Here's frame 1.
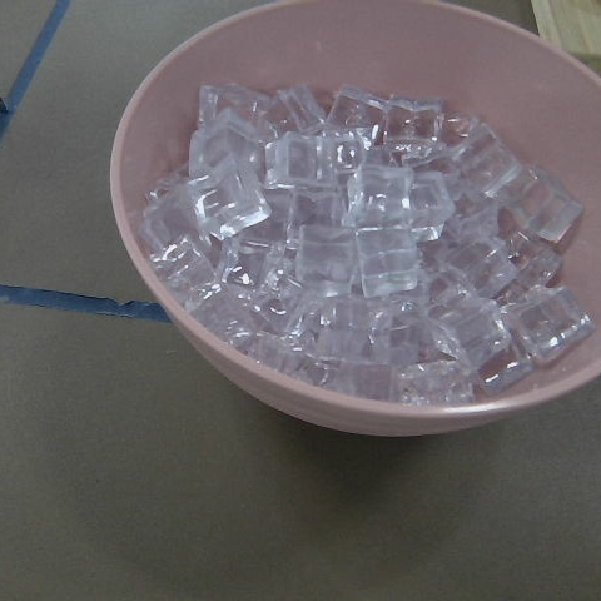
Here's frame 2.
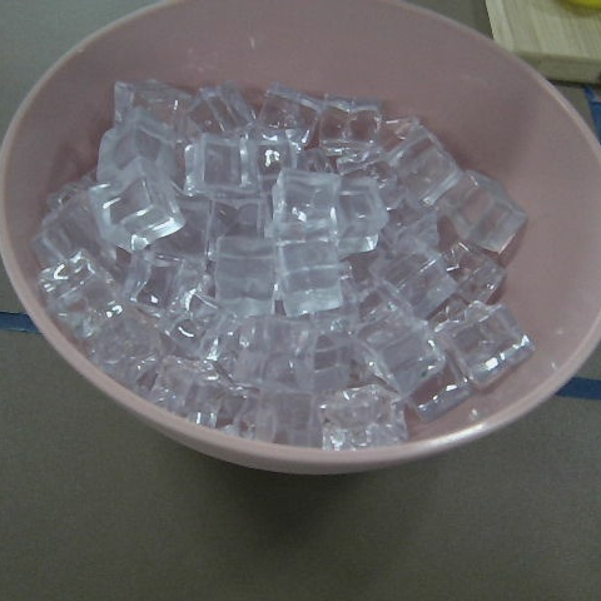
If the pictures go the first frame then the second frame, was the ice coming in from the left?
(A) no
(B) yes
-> A
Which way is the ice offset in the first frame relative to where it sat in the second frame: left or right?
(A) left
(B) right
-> B
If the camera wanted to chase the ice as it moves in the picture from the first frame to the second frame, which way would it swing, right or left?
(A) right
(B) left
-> B
